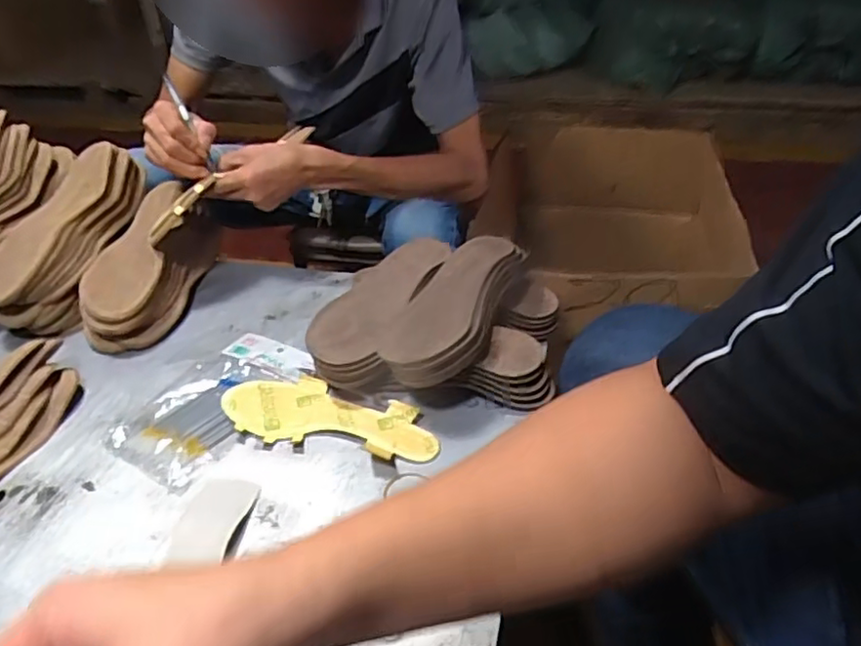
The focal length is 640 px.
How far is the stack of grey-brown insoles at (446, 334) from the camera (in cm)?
68.5
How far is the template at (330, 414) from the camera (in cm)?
62.4
